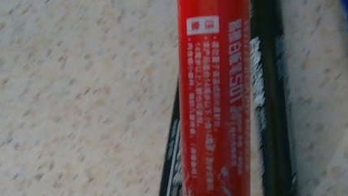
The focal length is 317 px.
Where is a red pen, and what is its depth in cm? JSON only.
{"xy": [214, 105], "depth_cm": 6.0}
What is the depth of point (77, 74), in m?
0.159
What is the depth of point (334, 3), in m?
0.130
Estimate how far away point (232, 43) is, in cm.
6.0
